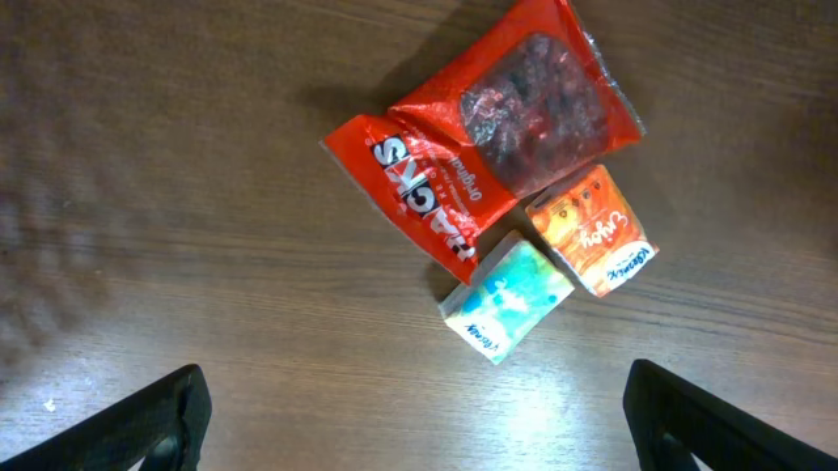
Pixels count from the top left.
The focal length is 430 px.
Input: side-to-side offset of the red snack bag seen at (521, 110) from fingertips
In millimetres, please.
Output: 56 mm right.
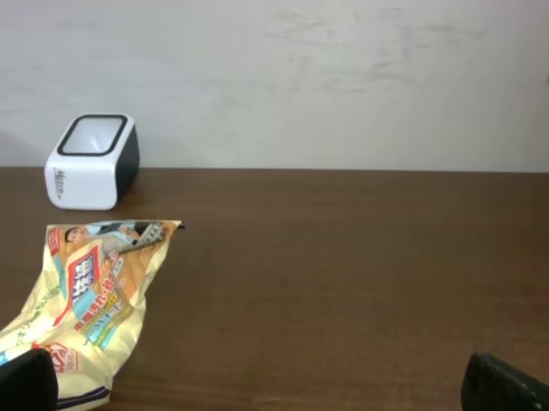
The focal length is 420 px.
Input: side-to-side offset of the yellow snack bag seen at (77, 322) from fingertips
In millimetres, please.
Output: 134 mm left.
